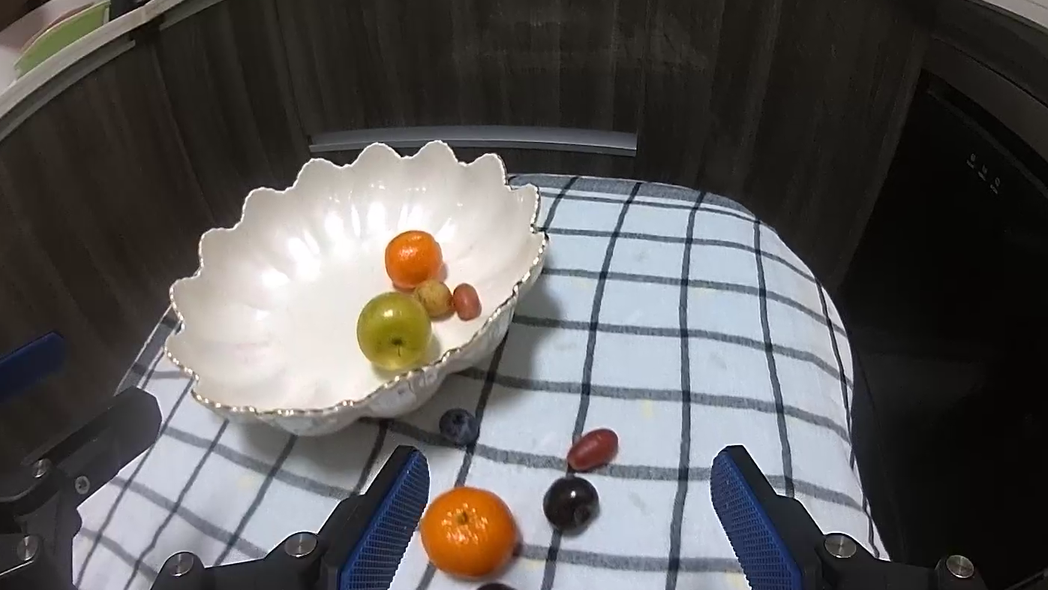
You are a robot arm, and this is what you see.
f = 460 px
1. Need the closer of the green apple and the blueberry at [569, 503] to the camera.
The blueberry
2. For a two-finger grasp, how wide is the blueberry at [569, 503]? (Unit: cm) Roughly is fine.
3 cm
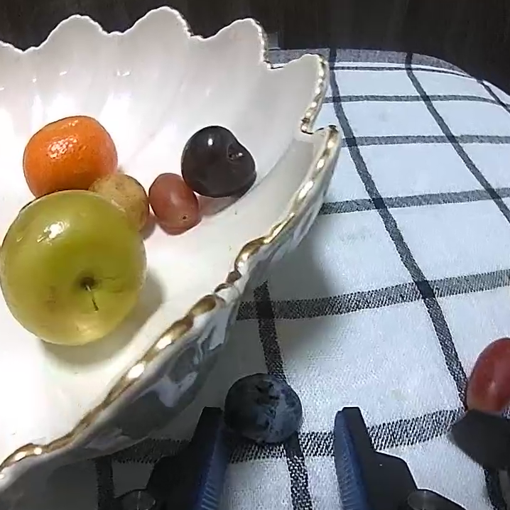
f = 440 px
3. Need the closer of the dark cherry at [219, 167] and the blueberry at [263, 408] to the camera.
The blueberry
